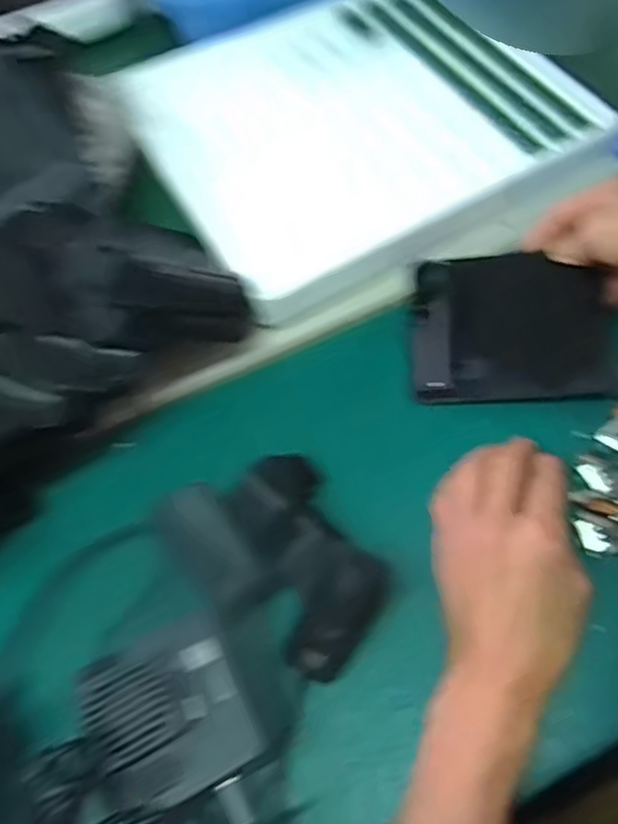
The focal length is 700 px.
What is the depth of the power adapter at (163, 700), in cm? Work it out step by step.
Edges: (89, 749), (245, 683)
True size ≈ 8.0 cm
Size in pixels = √((245 − 89)² + (749 − 683)²) = 169 px
Depth = focal length × true size / size in pixels = 700 × 8.0 / 169 = 33.1 cm
